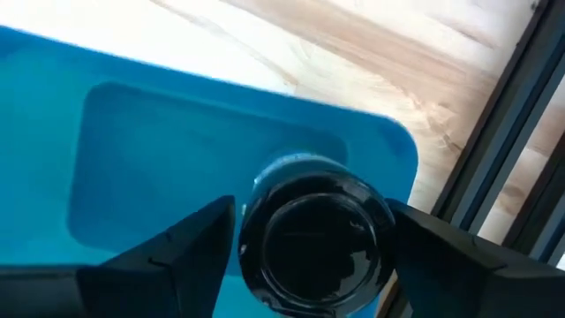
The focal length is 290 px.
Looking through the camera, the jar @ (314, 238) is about 0.080 metres away.
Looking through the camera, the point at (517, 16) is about 0.178 metres away.
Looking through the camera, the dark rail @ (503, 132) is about 0.166 metres away.
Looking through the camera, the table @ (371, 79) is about 0.180 metres away.
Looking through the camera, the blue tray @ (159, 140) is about 0.180 metres away.
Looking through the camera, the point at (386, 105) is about 0.182 metres away.
